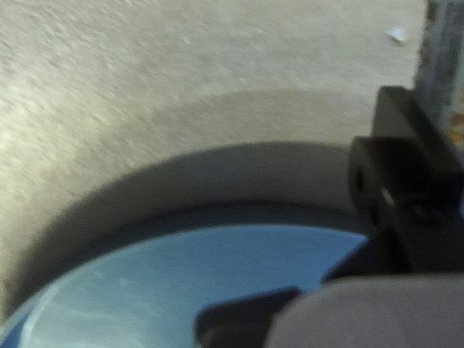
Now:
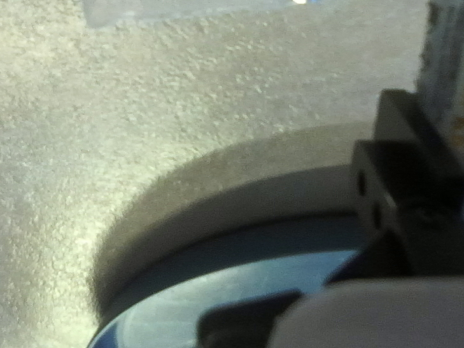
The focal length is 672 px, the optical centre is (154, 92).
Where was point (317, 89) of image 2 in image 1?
[243, 45]
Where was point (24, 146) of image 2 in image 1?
out of view
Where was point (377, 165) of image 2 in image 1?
on the gripper
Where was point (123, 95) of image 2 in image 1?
[55, 34]
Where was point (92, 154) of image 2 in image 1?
[16, 107]
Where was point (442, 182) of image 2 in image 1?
on the gripper
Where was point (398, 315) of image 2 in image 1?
on the gripper
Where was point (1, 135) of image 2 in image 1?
out of view
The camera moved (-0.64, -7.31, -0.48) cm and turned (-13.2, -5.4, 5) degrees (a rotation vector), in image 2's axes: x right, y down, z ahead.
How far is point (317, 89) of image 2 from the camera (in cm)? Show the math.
Match in image 1: (243, 45)
Lens distortion: small
With the camera's turn undone = (243, 45) rotated by (13.2, 5.4, -5) degrees = (303, -129)
Disparity in y = -129 - 89 = -218 px
Pixels from centre = -129 - 92 = -221 px
Depth = (focal length * move down - pixels from centre * move ahead) / disparity = (672 * (-7.31) - (-221) * (-0.48)) / (-218) = (-4912.32 - 106.08) / (-218) = -5018.4 / (-218) = 23.0 cm
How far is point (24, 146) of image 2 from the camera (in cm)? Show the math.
Match in image 1: out of view, so can't triangulate
Depth ≈ 25.3 cm
